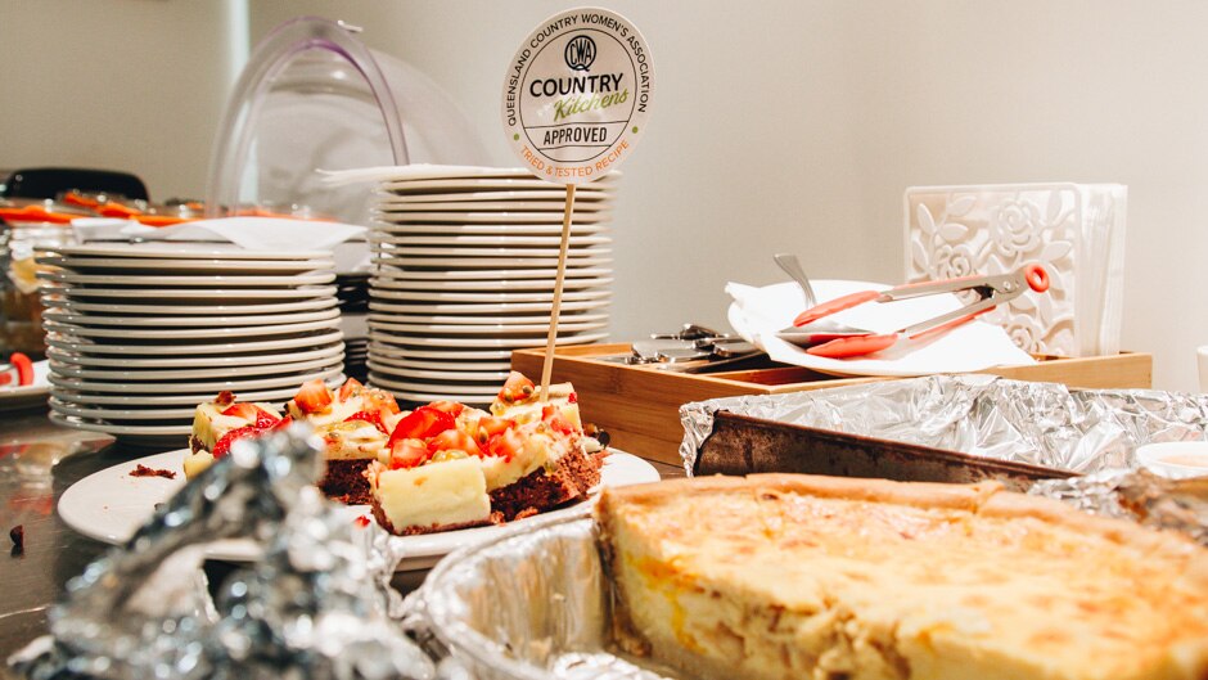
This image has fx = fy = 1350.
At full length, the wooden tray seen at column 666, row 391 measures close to 15.2 inches.
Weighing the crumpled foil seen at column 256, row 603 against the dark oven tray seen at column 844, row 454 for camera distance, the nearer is the crumpled foil.
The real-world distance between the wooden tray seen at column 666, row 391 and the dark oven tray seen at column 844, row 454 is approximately 8.0 inches.
